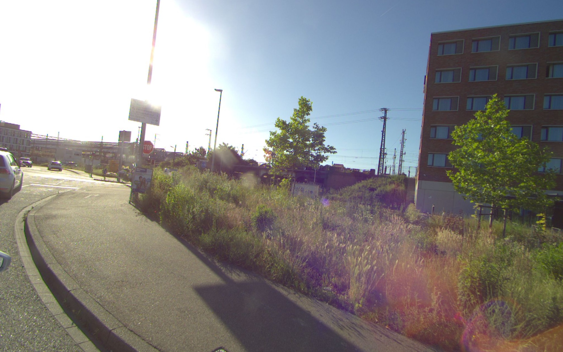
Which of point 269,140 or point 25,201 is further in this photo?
point 269,140

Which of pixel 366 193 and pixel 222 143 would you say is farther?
pixel 222 143

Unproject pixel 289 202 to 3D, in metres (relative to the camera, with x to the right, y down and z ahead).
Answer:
(0.22, 0.63, 10.05)

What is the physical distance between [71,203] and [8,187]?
165cm

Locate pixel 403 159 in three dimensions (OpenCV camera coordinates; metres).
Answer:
(31.97, -6.28, 76.57)

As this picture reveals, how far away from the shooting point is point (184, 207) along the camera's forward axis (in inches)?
265

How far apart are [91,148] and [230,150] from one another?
2670 cm

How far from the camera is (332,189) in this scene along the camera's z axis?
167 ft

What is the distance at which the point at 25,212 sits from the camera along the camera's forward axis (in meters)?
7.40

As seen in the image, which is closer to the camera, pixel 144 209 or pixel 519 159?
pixel 144 209

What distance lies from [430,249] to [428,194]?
30.0m

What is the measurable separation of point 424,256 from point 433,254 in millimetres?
268

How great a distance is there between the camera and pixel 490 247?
6008 mm

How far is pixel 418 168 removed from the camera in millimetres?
40202

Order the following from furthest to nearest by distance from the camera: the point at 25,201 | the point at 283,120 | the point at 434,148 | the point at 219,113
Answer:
the point at 434,148 > the point at 219,113 > the point at 283,120 > the point at 25,201

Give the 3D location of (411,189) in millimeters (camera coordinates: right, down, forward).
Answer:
(19436, 782, 43571)

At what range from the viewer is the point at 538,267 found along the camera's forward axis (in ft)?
15.9

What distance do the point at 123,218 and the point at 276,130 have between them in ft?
40.2

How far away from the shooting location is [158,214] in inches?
301

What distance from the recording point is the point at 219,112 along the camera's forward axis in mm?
24977

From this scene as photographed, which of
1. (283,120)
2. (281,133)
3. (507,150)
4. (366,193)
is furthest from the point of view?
(366,193)

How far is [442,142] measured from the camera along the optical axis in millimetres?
31792

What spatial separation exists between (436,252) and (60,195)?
12933mm
